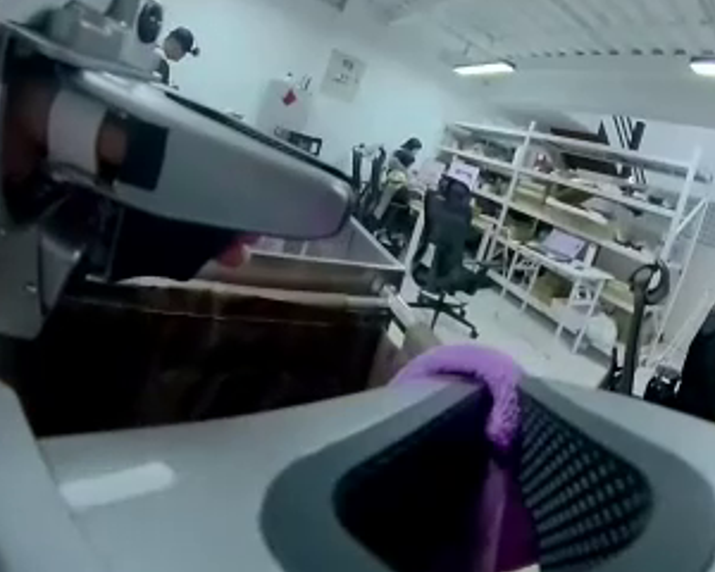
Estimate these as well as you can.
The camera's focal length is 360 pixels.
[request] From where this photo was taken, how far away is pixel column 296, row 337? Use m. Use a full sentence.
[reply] Relative to the camera, pixel column 296, row 337 sits at a depth of 0.475 m.
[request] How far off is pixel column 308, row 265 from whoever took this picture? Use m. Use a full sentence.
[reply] The range from the camera to pixel column 308, row 265 is 0.467 m.
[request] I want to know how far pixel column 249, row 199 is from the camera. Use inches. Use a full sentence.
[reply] Pixel column 249, row 199 appears at a camera distance of 5.0 in.
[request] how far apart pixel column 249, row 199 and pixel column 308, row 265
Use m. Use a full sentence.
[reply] As the crow flies, pixel column 249, row 199 to pixel column 308, row 265 is 0.340 m.
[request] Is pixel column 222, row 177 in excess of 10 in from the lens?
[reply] No
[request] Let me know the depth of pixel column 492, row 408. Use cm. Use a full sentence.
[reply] In camera coordinates, pixel column 492, row 408 has a depth of 10.9 cm.
